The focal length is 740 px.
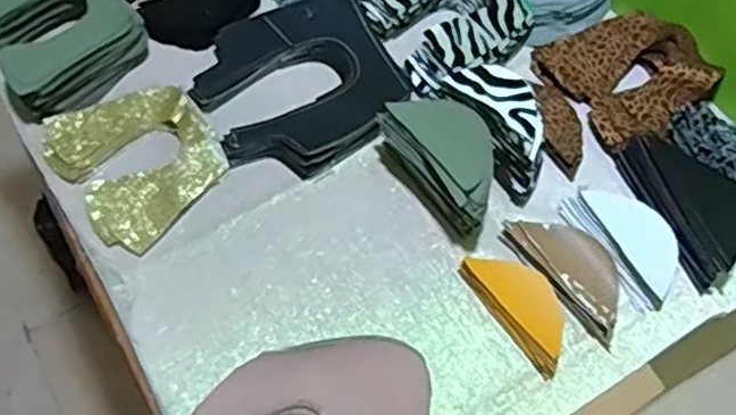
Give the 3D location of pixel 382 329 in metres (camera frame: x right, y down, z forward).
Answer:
(0.012, 0.100, 0.611)

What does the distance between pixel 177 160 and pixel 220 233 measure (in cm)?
8.1

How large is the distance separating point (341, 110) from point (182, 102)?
5.81 inches

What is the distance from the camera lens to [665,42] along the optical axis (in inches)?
28.16

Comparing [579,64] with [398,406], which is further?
[579,64]

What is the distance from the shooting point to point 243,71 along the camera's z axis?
726 mm

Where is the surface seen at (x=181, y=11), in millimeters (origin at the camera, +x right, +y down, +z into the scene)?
(-194, -204, 772)

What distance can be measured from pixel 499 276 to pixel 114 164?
360 millimetres

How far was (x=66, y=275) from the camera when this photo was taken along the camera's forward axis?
139.1cm

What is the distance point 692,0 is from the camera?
2.316 ft

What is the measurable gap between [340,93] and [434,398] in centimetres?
29.8

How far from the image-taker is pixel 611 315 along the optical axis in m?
0.608

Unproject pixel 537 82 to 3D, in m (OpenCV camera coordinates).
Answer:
(0.173, -0.127, 0.740)

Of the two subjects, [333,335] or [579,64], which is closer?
[333,335]

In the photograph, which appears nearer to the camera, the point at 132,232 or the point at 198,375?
the point at 198,375

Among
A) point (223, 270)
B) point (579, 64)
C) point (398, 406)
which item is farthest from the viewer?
point (579, 64)

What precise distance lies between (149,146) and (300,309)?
21.5 centimetres

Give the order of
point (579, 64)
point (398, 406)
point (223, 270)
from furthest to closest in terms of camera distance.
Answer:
point (579, 64), point (223, 270), point (398, 406)

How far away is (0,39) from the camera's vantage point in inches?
28.69

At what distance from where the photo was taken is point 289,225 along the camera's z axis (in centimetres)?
66.5

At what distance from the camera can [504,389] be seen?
59.2 centimetres

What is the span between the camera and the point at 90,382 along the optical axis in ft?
4.341

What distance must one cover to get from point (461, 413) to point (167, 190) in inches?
12.57
